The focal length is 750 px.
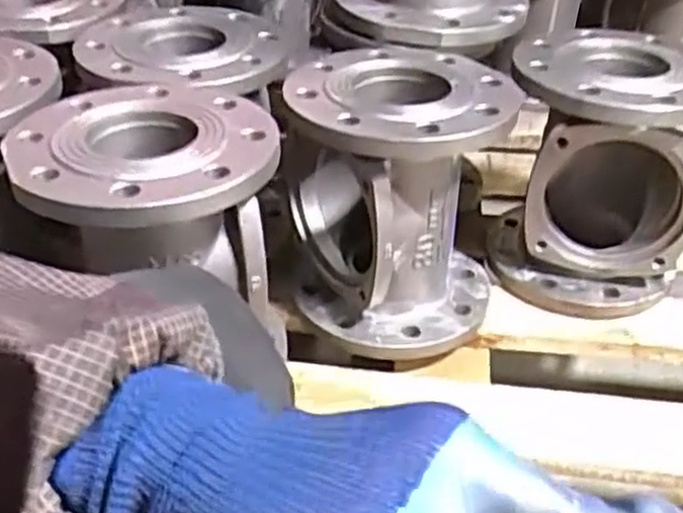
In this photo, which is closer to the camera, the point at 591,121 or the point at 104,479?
the point at 104,479

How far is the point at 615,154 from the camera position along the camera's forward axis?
79.1 cm

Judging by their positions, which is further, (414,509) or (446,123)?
(446,123)

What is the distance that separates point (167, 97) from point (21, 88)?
11.9cm

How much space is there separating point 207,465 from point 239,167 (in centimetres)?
34.2

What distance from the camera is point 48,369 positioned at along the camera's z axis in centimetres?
19.3

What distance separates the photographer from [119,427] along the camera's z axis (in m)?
0.201

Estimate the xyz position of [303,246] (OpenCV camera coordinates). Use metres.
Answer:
(-0.038, -0.010, 0.739)

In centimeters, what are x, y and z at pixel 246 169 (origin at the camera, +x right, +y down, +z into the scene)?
(-6.4, -5.9, 51.2)

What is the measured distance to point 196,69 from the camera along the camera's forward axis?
66.0cm

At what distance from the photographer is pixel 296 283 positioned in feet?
2.472

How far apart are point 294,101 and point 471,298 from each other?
263mm

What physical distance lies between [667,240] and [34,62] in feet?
1.934

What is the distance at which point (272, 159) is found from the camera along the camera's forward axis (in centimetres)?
54.4

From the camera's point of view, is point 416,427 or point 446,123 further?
point 446,123

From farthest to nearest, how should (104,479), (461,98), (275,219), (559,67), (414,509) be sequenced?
1. (275,219)
2. (559,67)
3. (461,98)
4. (104,479)
5. (414,509)

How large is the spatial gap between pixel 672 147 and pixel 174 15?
487mm

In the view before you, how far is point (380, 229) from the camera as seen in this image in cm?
61.3

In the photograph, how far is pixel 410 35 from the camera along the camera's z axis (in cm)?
69.3

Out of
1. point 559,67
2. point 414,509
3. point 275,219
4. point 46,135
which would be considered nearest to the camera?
point 414,509

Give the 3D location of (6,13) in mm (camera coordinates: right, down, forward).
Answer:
(-332, -240, 754)

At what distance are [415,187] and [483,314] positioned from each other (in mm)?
161

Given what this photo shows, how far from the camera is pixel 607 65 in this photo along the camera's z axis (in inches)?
26.27
